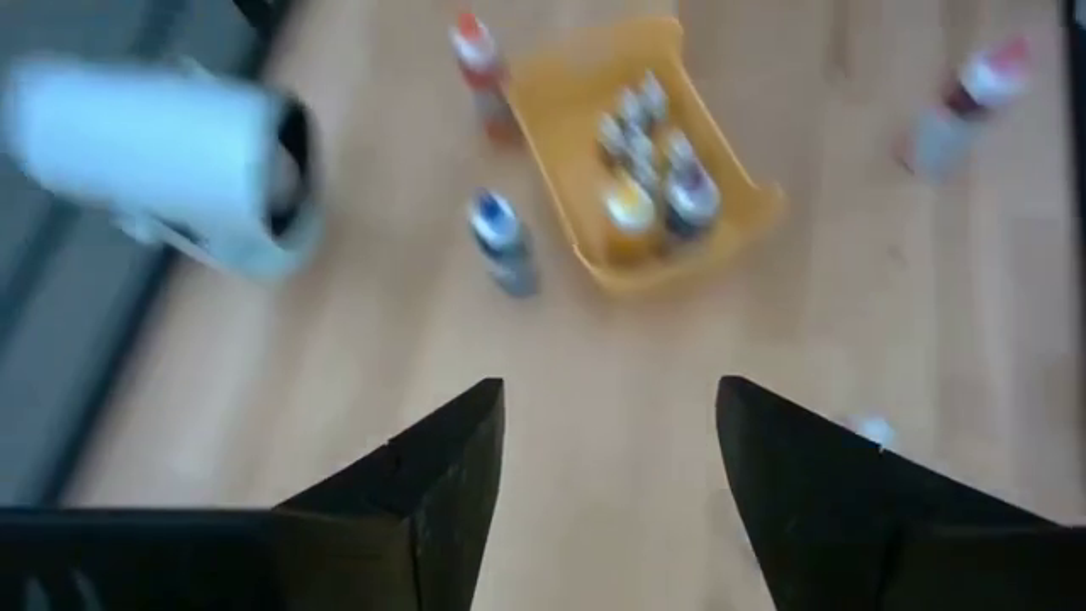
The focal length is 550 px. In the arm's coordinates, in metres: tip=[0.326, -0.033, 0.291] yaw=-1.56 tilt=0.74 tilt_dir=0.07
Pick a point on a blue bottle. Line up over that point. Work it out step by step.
Blue bottle: at (499, 229)
Where the gripper would land: (591, 500)
Error right in the image ≈ -0.054 m
Error up in the image ≈ 0.161 m
Image right, in the arm's axes = (cos(yaw), sin(yaw)) = (cos(-1.56), sin(-1.56)) = (0.011, -1.000)
Image up, in the arm's axes = (-sin(yaw), cos(yaw)) = (1.000, 0.011)
Move = error right * image right + error up * image up = -0.054 * (0.011, -1.000) + 0.161 * (1.000, 0.011) = (0.160, 0.056) m
New position = tip + move = (0.326, -0.033) + (0.160, 0.056) = (0.486, 0.023) m
Distance to move = sqrt(0.160^2 + 0.056^2) = 0.170 m
Lined up before moving (within 0.02 m)? 0.170 >= 0.02, so no
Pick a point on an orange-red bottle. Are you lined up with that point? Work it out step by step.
Orange-red bottle: at (477, 51)
Where the gripper would land: (591, 500)
Error right in the image ≈ -0.074 m
Error up in the image ≈ 0.309 m
Image right, in the arm's axes = (cos(yaw), sin(yaw)) = (cos(-1.56), sin(-1.56)) = (0.011, -1.000)
Image up, in the arm's axes = (-sin(yaw), cos(yaw)) = (1.000, 0.011)
Move = error right * image right + error up * image up = -0.074 * (0.011, -1.000) + 0.309 * (1.000, 0.011) = (0.308, 0.077) m
New position = tip + move = (0.326, -0.033) + (0.308, 0.077) = (0.634, 0.044) m
Distance to move = sqrt(0.308^2 + 0.077^2) = 0.317 m
Lined up (within 0.02 m)? 0.317 >= 0.02, so no
